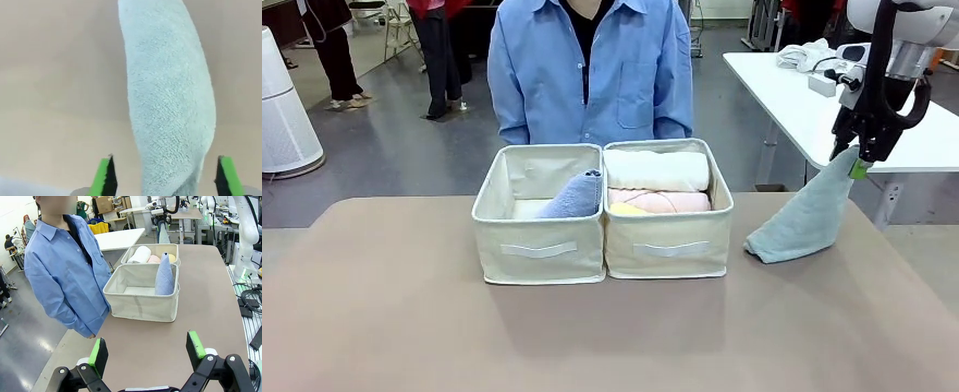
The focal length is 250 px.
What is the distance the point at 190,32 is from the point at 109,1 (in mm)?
135

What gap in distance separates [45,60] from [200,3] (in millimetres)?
222

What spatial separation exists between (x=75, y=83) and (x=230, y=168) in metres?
0.256

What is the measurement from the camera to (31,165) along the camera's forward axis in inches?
14.98

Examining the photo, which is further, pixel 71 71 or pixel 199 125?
pixel 71 71

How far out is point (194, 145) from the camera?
14.0 centimetres

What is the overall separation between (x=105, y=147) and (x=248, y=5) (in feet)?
0.871

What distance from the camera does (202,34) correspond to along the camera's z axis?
28.3 cm

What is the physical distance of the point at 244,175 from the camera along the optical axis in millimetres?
302

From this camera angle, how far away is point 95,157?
347 millimetres

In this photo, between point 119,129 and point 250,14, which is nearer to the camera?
point 250,14

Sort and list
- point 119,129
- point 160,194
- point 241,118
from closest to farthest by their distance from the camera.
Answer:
point 160,194, point 241,118, point 119,129

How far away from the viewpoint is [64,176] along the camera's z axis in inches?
14.52

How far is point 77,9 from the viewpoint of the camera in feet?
1.029

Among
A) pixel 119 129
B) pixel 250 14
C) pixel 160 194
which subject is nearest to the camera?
pixel 160 194

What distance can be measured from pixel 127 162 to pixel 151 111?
20.1 centimetres

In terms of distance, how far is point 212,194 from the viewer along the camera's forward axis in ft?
1.038

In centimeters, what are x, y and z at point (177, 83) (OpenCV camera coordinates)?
(3.1, -1.0, 16.3)

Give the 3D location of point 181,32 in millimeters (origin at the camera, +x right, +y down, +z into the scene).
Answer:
(43, -57, 205)

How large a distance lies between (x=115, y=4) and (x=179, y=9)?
3.97 inches

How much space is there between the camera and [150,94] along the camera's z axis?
0.529 ft

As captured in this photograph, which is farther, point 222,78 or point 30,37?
point 30,37

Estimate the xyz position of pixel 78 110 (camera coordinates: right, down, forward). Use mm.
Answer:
(-73, 17, 339)
